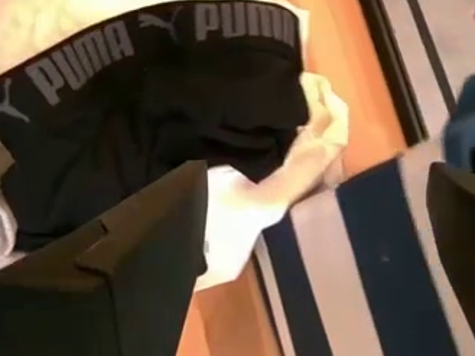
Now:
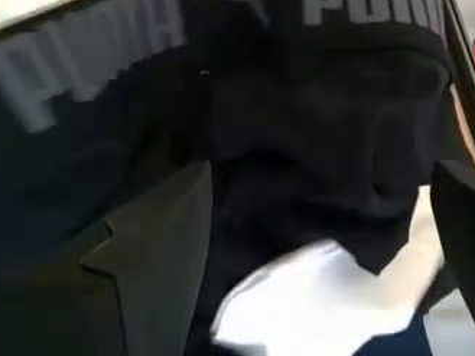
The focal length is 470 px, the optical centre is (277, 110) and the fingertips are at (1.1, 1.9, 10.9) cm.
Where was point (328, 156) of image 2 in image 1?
[206, 113]
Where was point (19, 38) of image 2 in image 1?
[43, 60]
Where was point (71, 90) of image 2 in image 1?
[68, 84]
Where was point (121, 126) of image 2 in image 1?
[98, 99]
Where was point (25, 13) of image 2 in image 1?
[45, 48]
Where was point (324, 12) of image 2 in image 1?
[207, 32]
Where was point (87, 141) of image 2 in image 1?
[78, 109]
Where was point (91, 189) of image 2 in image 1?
[82, 132]
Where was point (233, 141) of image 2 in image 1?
[158, 108]
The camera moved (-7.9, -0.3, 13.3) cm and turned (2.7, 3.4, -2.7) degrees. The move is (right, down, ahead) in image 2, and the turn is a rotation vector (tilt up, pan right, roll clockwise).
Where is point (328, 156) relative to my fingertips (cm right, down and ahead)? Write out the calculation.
Match in image 1: (206, 113)
Lens distortion: small
Without the rotation = (206, 113) rotated by (-2.7, -3.4, 2.7) degrees = (176, 131)
Disparity in x = 176 - 328 = -152 px
Pixels from centre = 176 - 277 = -101 px
Depth = (focal length × move right - pixels from centre × move ahead) / disparity = (470 × (-7.9) - (-101) × 13.3) / (-152) = (-3713 - (-1343.3)) / (-152) = -2369.7 / (-152) = 15.6 cm
Right of the camera = (x - centre x) × depth / focal length = (328 - 277) × 15.6 / 470 = 1.7 cm
Down from the camera = (y - centre y) × depth / focal length = (156 - 110) × 15.6 / 470 = 1.5 cm
Offset = (right, down, depth) - fingertips = (1.7, 1.5, 15.6) - (1.1, 1.9, 10.9) = (0.6, -0.4, 4.7) cm
Between the fingers? no
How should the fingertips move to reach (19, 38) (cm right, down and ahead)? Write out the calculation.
Match in image 1: (43, 60)
Lens distortion: small
Without the rotation = (43, 60) rotated by (-2.7, -3.4, 2.7) degrees = (10, 69)
Disparity in y = 69 - 38 = 31 px
Pixels from centre = 69 - 110 = -41 px
Depth = (focal length × move down - pixels from centre × move ahead) / disparity = (470 × (-0.3) - (-41) × 13.3) / 31 = (-141 - (-545.3)) / 31 = 404.3 / 31 = 13.0 cm
Right of the camera = (x - centre x) × depth / focal length = (19 - 277) × 13.0 / 470 = -7.1 cm
Down from the camera = (y - centre y) × depth / focal length = (38 - 110) × 13.0 / 470 = -2.0 cm
Offset = (right, down, depth) - fingertips = (-7.1, -2.0, 13.0) - (1.1, 1.9, 10.9) = (-8.2, -3.9, 2.1) cm
Between the fingers? no
